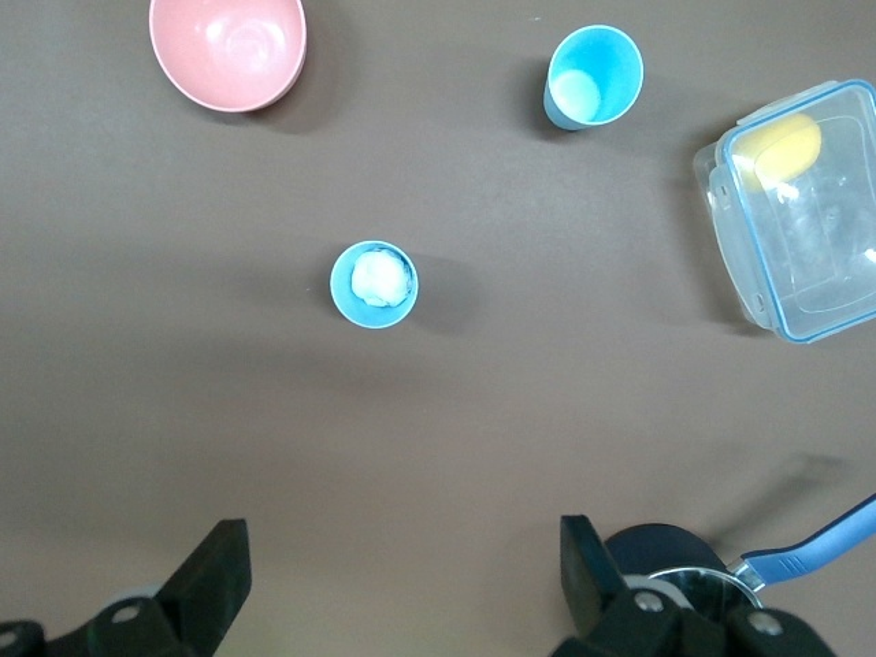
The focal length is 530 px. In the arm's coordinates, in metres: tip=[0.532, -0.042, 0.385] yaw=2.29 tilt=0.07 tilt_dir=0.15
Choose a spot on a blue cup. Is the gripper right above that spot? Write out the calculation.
Blue cup: pixel (366, 315)
Where the gripper would land: (441, 322)
Gap right in the picture ≈ -0.072 m
Gap up in the picture ≈ 0.013 m
Picture right, in the arm's axes = (cos(yaw), sin(yaw)) = (cos(2.29), sin(2.29)) = (-0.659, 0.752)
Picture up, in the arm's axes = (-sin(yaw), cos(yaw)) = (-0.752, -0.659)
Move = gap right · picture right + gap up · picture up = -0.072 · (-0.659, 0.752) + 0.013 · (-0.752, -0.659) = (0.038, -0.063) m
Goal = tip + move = (0.532, -0.042) + (0.038, -0.063) = (0.570, -0.105) m
Distance to move = √(0.038² + (-0.063)²) = 0.074 m
Lined up (within 0.02 m)? 0.074 ≥ 0.02, so no
